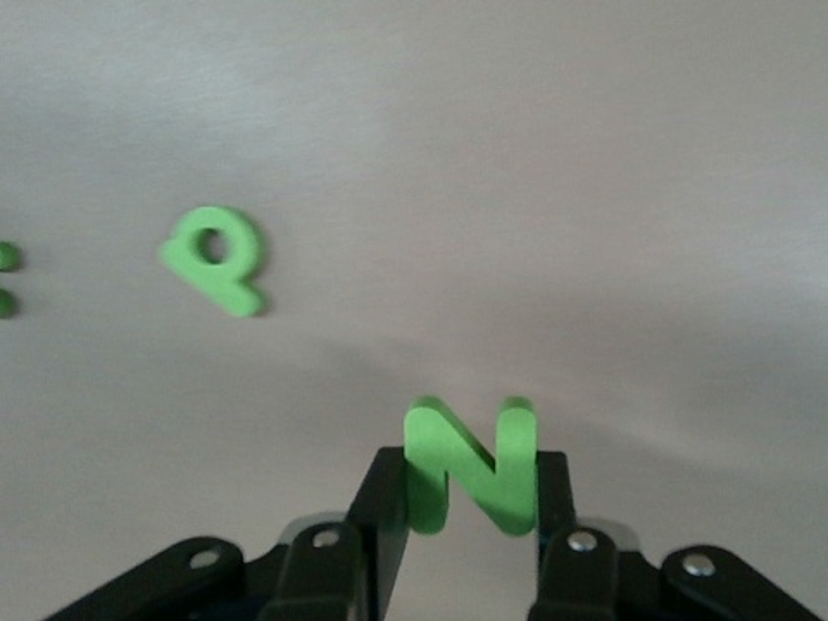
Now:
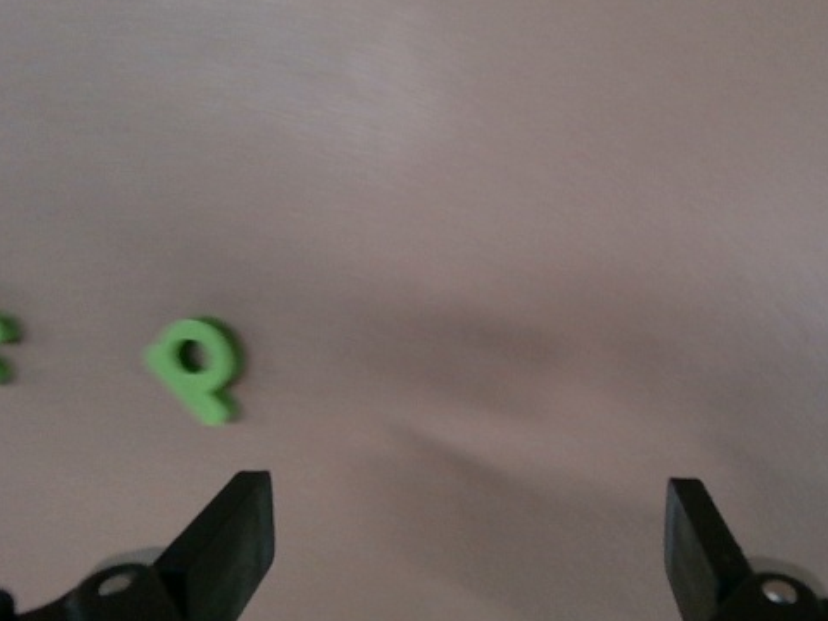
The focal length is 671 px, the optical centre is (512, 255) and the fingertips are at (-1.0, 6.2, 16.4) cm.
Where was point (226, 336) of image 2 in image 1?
[246, 222]
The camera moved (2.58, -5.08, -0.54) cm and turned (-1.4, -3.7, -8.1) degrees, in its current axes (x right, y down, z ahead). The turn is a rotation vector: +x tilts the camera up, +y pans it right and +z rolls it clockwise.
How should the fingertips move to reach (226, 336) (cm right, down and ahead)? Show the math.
Match in image 1: (246, 222)
Lens distortion: small
Corrected for the turn = (246, 222) rotated by (1.4, 3.7, 8.1) degrees = (303, 173)
Parallax in y = 173 − 336 = -163 px
Pixels from centre = 173 − 255 = -82 px
Depth = (focal length × move down − pixels from centre × move ahead) ÷ parallax = (671 × (-5.08) − (-82) × (-0.54)) ÷ (-163) = (-3408.68 − 44.28) ÷ (-163) = -3452.96 ÷ (-163) = 21.2 cm
Right of the camera = (x − centre x) × depth ÷ focal length = (226 − 512) × 21.2 ÷ 671 = -9.0 cm
Down from the camera = (y − centre y) × depth ÷ focal length = (336 − 255) × 21.2 ÷ 671 = 2.6 cm
Offset = (right, down, depth) − fingertips = (-9.0, 2.6, 21.2) − (-1.0, 6.2, 16.4) = (-8.0, -3.6, 4.8) cm
Between the fingers? no
